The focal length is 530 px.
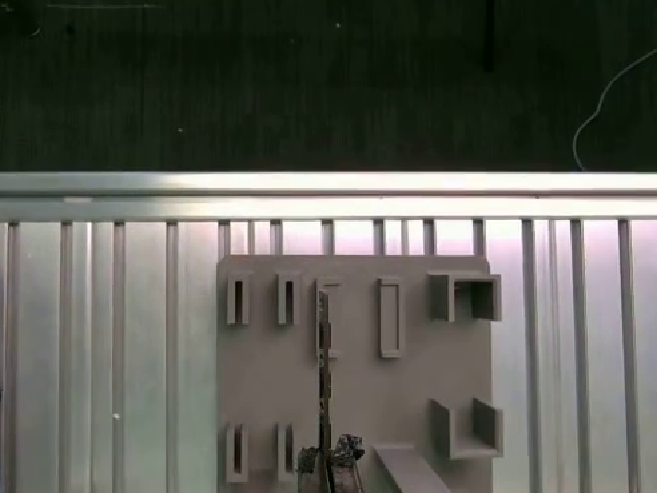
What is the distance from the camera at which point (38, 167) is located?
115.2 centimetres

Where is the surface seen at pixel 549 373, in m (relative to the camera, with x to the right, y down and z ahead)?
(0.170, 0.098, 0.419)

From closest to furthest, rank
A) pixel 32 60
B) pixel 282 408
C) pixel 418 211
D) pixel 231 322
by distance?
1. pixel 231 322
2. pixel 282 408
3. pixel 418 211
4. pixel 32 60

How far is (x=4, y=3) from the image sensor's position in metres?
1.088

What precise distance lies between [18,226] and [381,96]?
0.974 meters

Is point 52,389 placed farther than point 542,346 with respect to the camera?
No

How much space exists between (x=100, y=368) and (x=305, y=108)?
0.927 metres

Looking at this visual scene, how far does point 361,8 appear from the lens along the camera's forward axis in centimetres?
123.8

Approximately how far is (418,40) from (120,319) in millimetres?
1078

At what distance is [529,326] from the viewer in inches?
16.58

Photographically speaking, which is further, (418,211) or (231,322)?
(418,211)

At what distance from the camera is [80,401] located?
37.9 centimetres

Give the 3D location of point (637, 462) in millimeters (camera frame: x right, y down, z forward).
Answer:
(240, 169, 425)

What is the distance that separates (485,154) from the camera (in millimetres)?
1251

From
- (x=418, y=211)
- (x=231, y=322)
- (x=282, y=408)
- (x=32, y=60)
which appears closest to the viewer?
(x=231, y=322)

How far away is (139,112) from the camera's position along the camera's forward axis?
46.13 inches

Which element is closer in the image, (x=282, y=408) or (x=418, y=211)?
(x=282, y=408)

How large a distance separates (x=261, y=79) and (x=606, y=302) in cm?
95.8

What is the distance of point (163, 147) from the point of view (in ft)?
3.850

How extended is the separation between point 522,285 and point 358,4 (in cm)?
101.3

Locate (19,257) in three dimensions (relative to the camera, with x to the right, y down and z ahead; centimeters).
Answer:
(-23.0, 0.8, 37.8)

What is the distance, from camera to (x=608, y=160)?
128.5cm

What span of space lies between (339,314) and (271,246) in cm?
7.2
